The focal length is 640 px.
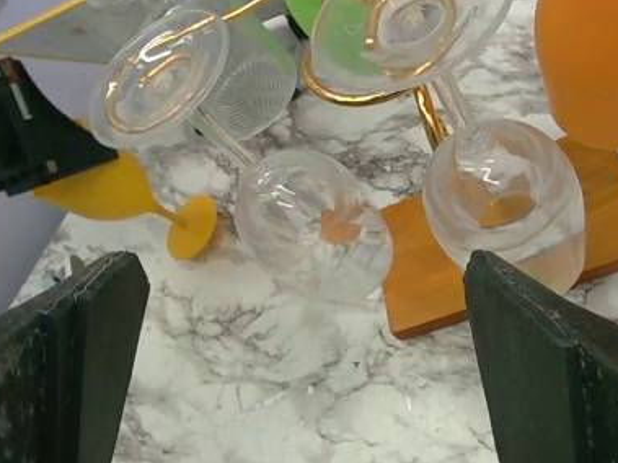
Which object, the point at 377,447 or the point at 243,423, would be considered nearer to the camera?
the point at 377,447

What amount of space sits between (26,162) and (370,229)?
292 millimetres

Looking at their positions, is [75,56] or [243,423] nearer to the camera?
[243,423]

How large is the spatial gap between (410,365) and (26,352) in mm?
453

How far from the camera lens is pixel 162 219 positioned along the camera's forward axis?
0.771 meters

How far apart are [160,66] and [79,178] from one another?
338 millimetres

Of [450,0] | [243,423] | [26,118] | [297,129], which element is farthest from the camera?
[297,129]

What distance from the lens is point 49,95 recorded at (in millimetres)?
886

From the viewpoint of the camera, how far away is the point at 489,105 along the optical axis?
0.600 meters

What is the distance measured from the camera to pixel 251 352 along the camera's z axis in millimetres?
609

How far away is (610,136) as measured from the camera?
31.3cm

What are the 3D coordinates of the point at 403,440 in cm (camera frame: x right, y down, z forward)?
(7.2, 15.9, 49.6)

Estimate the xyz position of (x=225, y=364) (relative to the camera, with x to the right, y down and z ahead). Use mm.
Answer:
(-78, 125, 618)

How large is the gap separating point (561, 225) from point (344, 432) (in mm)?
312

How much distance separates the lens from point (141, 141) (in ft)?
0.790

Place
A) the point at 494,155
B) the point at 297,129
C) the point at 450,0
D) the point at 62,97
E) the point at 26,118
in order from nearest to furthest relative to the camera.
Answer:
the point at 450,0 → the point at 494,155 → the point at 26,118 → the point at 297,129 → the point at 62,97

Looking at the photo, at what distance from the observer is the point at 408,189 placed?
0.602 m

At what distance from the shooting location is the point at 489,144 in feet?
0.904

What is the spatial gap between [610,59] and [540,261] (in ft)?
0.315

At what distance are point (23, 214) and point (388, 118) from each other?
0.535 meters

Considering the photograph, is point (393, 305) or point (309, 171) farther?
point (393, 305)

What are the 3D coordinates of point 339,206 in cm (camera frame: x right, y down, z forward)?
(1.6, -1.3, 32.4)

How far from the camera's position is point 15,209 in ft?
2.869
